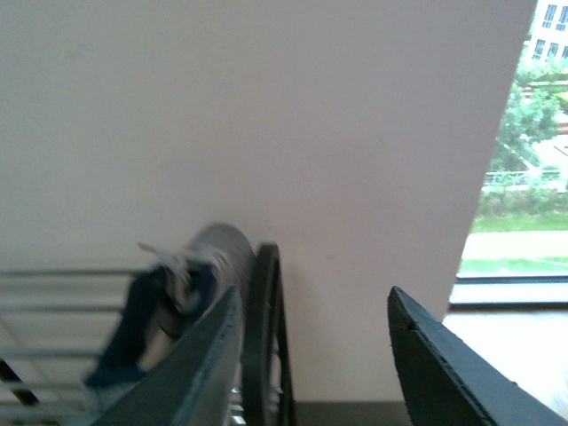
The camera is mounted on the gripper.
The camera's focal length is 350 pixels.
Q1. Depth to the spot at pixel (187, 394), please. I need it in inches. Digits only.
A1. 2.4

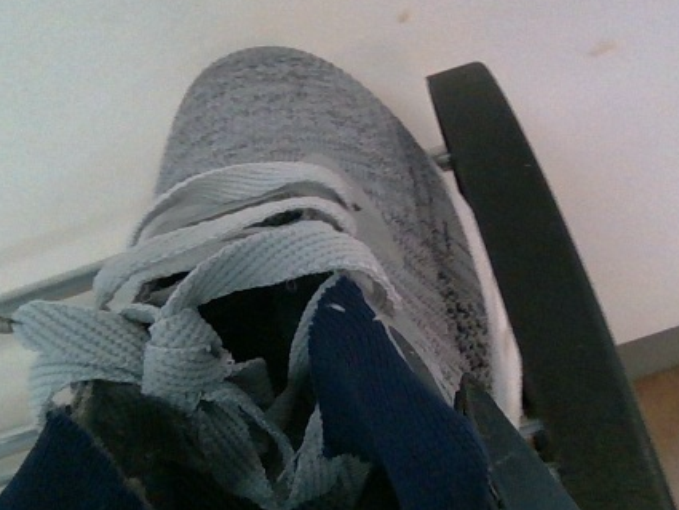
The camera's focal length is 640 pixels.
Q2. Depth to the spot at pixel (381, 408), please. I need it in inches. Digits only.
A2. 2.8

